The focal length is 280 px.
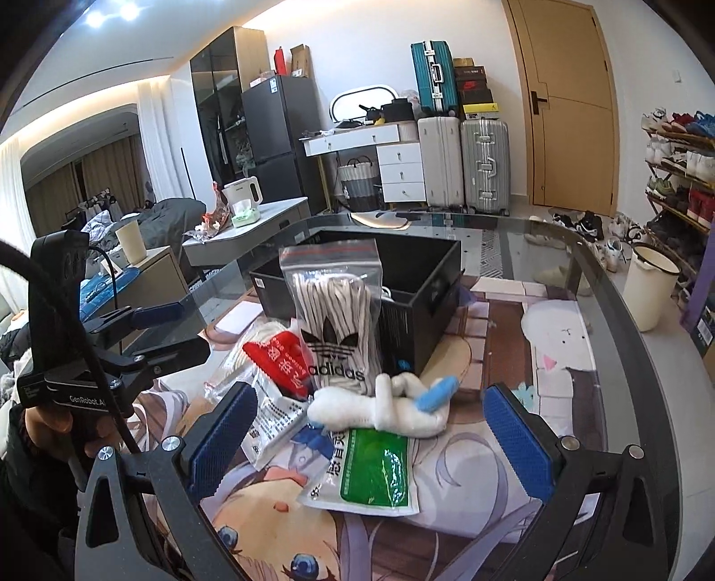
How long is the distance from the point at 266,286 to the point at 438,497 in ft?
0.748

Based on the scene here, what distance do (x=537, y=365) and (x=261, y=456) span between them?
233 millimetres

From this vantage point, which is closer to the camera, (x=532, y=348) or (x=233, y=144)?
(x=532, y=348)

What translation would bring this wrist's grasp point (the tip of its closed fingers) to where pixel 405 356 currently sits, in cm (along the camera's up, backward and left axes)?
(0.2, -7.0, -2.4)

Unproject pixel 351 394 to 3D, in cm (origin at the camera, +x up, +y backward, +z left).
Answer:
(-5.6, -17.4, 1.3)

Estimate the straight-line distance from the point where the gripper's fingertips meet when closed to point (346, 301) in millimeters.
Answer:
59

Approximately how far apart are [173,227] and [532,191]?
292.7cm

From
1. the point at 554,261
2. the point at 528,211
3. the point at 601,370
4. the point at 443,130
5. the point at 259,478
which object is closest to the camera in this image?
the point at 259,478

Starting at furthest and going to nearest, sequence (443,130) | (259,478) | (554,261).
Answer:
(443,130)
(554,261)
(259,478)

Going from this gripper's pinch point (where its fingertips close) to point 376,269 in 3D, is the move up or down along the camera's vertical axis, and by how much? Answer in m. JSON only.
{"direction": "up", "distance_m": 0.060}

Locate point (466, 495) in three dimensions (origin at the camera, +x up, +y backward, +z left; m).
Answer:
(-0.113, -0.131, -0.058)

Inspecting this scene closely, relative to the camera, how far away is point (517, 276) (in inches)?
12.89

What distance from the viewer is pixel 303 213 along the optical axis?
1.446 m

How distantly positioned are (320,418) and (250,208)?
1287mm

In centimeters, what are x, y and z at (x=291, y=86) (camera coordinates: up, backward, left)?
(200.3, -178.0, 71.9)

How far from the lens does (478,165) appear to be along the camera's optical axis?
164.1 centimetres

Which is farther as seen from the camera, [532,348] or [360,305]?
[532,348]

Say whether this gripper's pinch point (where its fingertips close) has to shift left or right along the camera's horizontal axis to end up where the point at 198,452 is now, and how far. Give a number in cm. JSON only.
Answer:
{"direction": "left", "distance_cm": 5.1}

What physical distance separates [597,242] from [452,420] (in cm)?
186.0

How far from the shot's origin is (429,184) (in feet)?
6.229

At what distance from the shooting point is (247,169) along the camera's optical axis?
2.372 meters

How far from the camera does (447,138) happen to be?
1.625m

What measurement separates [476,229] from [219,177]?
10.259 ft

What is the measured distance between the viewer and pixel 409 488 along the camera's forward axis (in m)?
0.139

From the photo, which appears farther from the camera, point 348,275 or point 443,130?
point 443,130

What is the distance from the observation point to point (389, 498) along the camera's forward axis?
131mm

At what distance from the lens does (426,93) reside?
1492 millimetres
